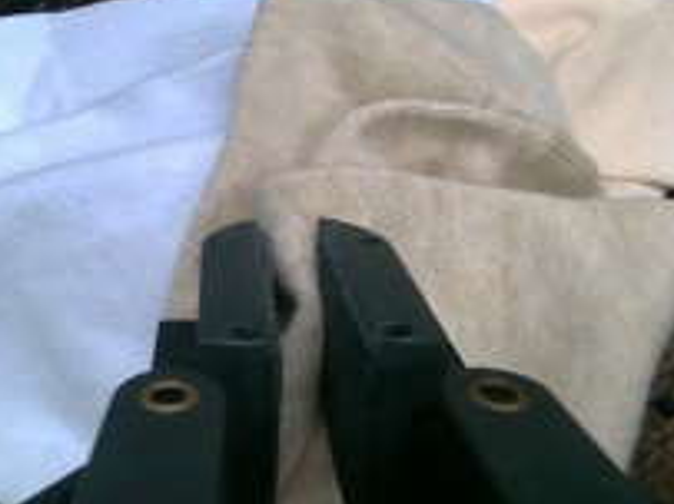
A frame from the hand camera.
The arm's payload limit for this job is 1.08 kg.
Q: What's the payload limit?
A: The payload limit is 1.08 kg.
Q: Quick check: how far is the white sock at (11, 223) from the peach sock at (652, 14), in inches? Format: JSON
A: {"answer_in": 6.1}
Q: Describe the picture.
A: Two black jaws close around a fold of tan knit fabric, with white fabric on the left and peach fabric at the upper right.
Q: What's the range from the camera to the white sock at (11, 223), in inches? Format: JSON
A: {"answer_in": 5.0}
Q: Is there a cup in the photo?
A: No, there isn't.
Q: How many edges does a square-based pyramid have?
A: Eight edges
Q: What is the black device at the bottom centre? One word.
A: Gripper
